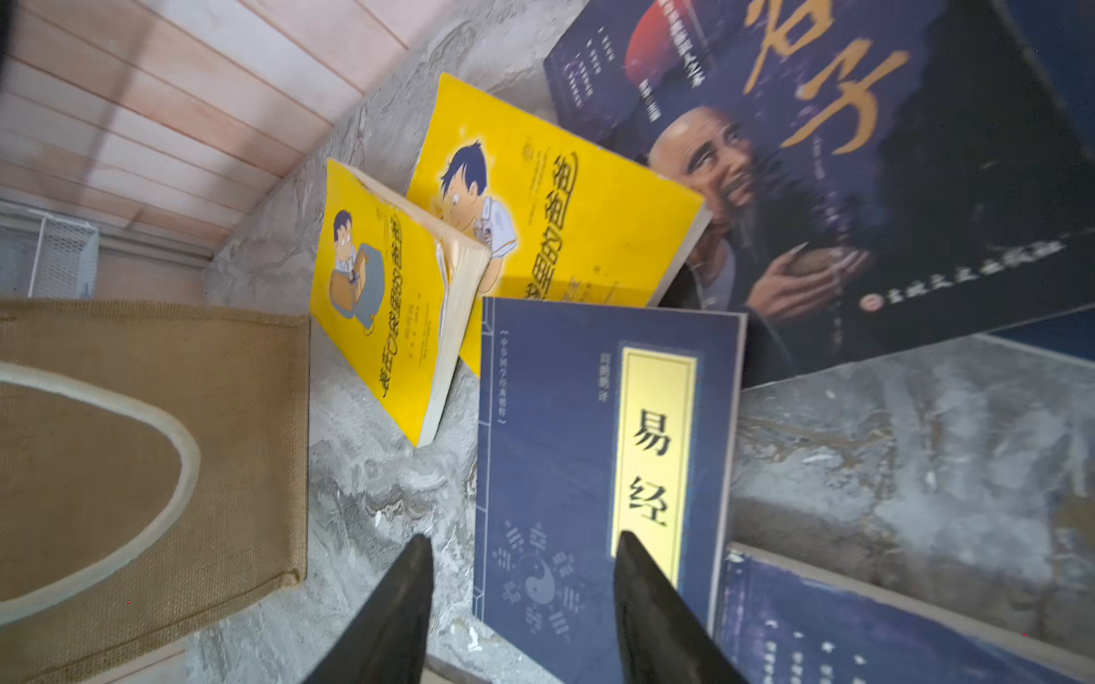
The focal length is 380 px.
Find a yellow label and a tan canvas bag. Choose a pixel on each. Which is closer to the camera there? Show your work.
Yellow label: pixel (654, 462), depth ≈ 16.4 cm
Tan canvas bag: pixel (149, 444), depth ≈ 30.0 cm
Comparison: 16.4 < 30.0
Closer: yellow label
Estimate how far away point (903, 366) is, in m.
0.14
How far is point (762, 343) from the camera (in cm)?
15.0
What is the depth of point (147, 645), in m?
0.28
